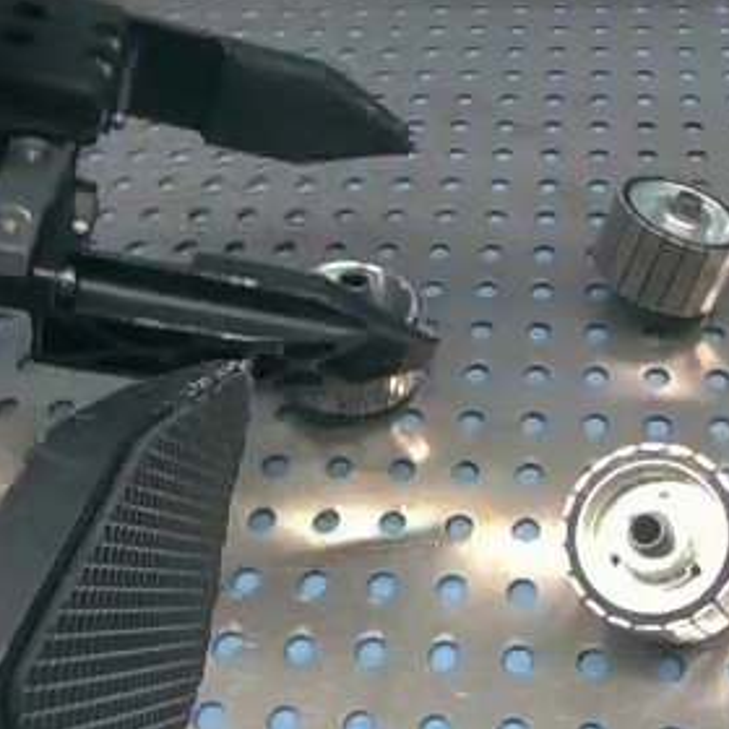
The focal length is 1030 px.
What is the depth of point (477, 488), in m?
0.239
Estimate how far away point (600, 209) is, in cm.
30.7
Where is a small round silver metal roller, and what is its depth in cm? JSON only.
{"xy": [662, 542], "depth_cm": 19.7}
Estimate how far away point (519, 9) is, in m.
0.393
